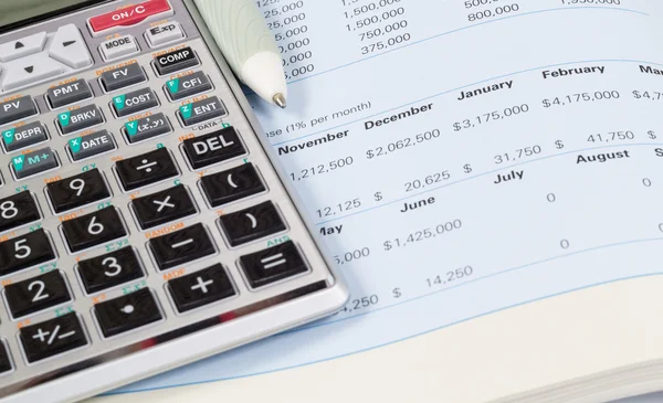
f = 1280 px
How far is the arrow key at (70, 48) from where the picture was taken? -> 11.1 inches.
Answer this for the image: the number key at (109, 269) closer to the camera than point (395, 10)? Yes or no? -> Yes.
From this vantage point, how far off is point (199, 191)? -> 9.9 inches.
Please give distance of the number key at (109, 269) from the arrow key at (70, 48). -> 2.5 inches.
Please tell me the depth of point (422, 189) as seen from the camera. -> 10.2 inches.
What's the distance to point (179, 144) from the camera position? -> 10.3 inches.
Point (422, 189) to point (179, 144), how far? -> 2.0 inches.
